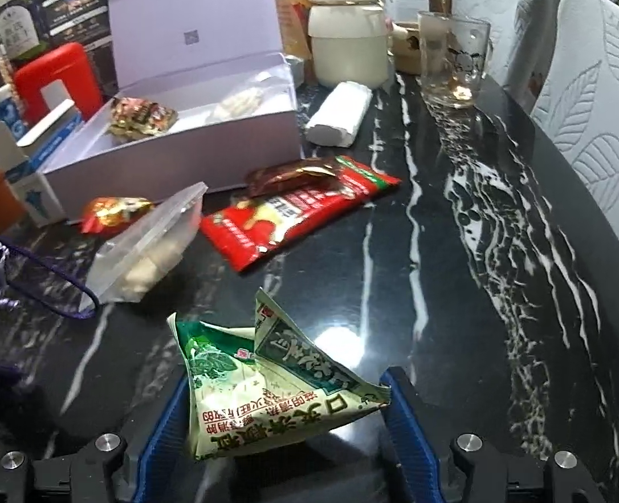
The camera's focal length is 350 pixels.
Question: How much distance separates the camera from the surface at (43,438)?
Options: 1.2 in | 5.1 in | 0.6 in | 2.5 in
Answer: 5.1 in

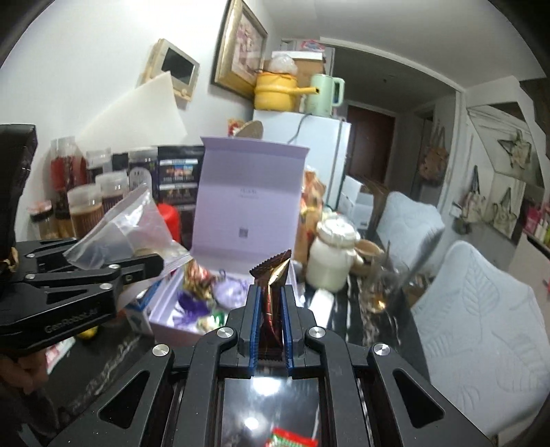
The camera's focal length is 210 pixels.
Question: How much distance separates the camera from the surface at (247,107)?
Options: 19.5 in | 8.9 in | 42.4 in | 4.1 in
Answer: 42.4 in

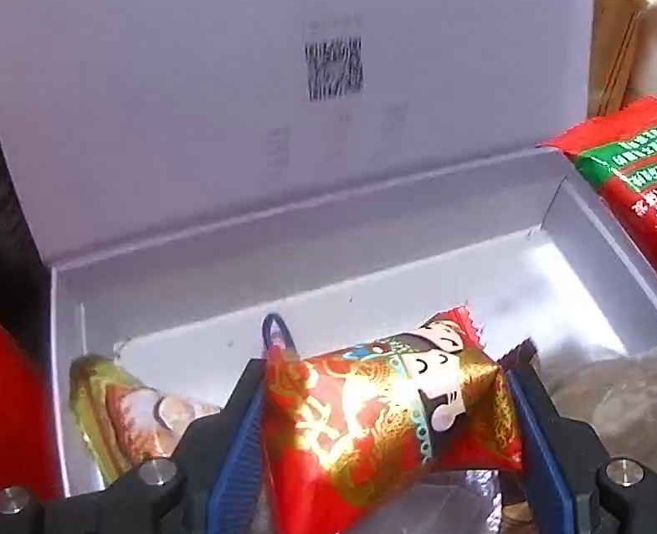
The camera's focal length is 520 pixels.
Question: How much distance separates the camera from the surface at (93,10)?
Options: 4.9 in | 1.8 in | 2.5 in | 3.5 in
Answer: 4.9 in

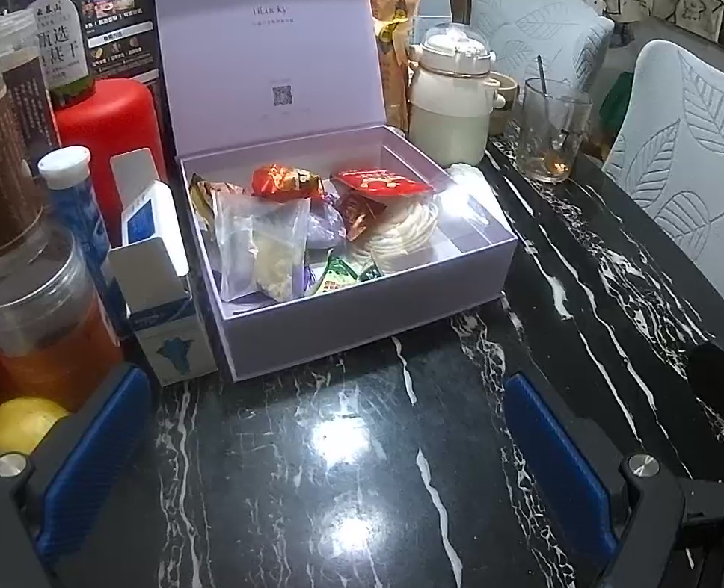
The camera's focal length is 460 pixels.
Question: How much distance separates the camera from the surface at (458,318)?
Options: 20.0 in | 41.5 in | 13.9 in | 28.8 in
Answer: 13.9 in

